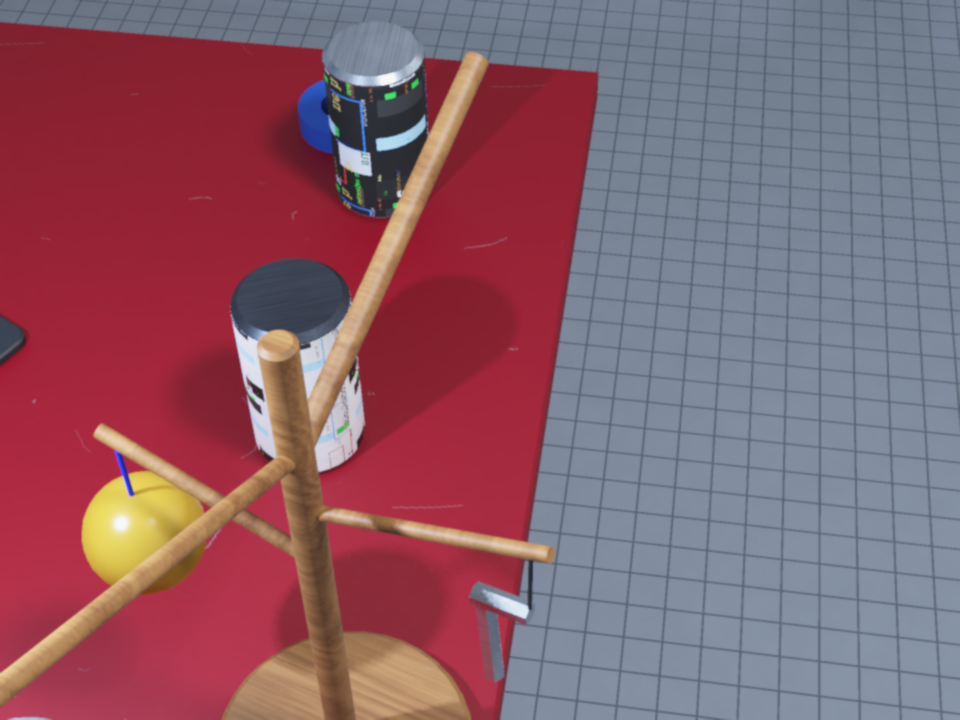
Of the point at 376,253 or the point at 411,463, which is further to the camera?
the point at 411,463

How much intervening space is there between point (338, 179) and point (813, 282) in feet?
3.340

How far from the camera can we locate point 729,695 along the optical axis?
1528mm

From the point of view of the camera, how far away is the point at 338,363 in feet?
1.956

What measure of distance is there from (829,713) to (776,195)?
2.517ft

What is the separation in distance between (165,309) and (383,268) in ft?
1.373

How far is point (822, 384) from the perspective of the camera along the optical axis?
1.799 metres

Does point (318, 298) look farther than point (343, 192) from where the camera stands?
No

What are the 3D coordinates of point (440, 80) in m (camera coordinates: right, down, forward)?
(-0.030, -0.212, 1.145)

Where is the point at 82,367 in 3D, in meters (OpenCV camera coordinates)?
(-0.252, 0.005, 0.957)

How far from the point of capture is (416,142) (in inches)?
39.57

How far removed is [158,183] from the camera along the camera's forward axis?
3.515ft

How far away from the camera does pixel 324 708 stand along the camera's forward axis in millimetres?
733

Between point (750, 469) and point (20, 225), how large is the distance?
0.944 metres

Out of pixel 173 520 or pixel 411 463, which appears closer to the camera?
pixel 173 520

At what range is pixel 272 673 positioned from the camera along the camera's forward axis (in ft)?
2.607

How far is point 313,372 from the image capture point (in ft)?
2.720
